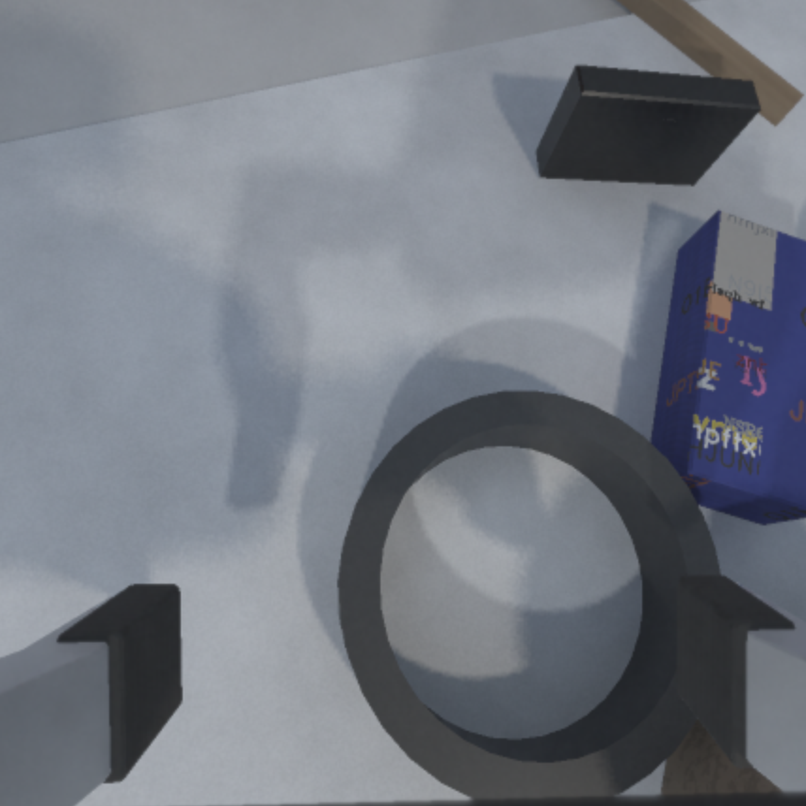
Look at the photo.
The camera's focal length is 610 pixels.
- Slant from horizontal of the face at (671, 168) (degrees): 90
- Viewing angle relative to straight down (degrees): 19
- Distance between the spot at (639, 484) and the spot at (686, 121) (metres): 0.115
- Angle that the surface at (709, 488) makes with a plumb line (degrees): 2
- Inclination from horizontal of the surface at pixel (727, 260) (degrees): 0
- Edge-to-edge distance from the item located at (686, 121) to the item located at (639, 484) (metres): 0.087
